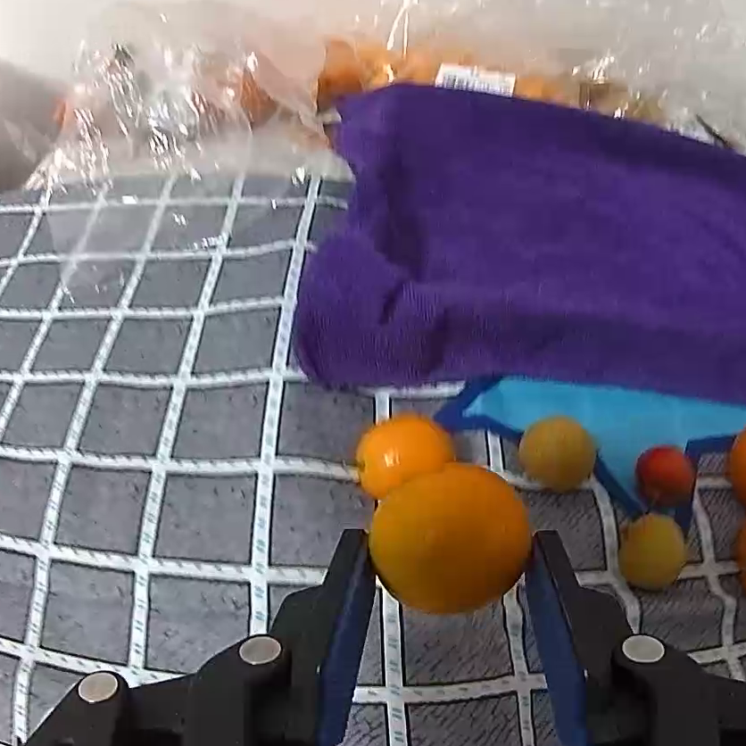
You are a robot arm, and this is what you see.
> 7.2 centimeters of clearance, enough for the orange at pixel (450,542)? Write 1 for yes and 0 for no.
1
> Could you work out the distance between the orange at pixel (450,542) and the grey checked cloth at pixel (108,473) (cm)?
14.9
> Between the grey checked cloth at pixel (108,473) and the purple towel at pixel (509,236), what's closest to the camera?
grey checked cloth
